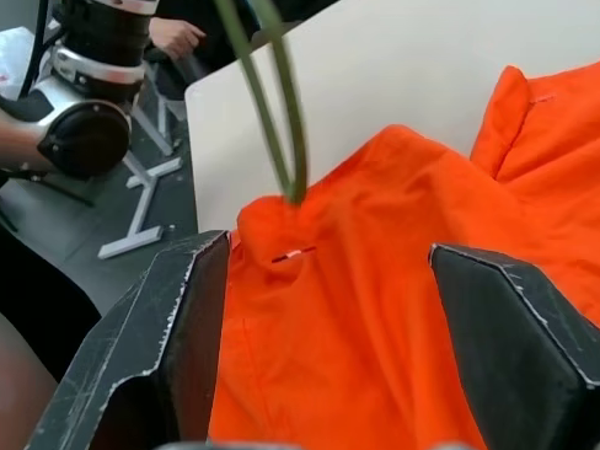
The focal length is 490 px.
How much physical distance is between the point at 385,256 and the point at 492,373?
0.220 metres

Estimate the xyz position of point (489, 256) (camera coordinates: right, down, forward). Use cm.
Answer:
(3.3, 0.5, 8.5)

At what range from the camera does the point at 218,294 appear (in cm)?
8.9

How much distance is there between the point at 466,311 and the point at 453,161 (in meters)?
0.238

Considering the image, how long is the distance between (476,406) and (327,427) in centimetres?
16.5

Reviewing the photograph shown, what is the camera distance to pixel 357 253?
299 mm

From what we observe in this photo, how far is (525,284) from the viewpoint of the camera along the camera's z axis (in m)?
0.072

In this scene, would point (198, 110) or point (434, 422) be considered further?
point (198, 110)

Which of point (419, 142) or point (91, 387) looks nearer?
point (91, 387)

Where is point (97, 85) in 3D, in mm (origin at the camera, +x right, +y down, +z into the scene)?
(-150, -104, 356)

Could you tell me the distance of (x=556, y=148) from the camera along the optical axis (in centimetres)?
29.8

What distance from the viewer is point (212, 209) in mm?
432

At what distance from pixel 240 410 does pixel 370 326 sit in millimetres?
84

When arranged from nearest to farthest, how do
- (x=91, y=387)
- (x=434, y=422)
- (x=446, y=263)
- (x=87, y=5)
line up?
(x=91, y=387) → (x=446, y=263) → (x=434, y=422) → (x=87, y=5)

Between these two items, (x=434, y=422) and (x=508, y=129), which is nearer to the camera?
(x=434, y=422)

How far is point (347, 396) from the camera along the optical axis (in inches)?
9.43

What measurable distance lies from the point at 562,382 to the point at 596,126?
289 mm

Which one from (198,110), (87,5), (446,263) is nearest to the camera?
(446,263)

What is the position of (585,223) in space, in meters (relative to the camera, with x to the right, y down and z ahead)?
(0.151, -0.001, 0.256)

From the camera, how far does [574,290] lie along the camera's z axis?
0.737ft

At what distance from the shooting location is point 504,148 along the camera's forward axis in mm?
321

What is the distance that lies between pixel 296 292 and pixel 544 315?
23.4 centimetres

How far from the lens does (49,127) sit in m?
0.352
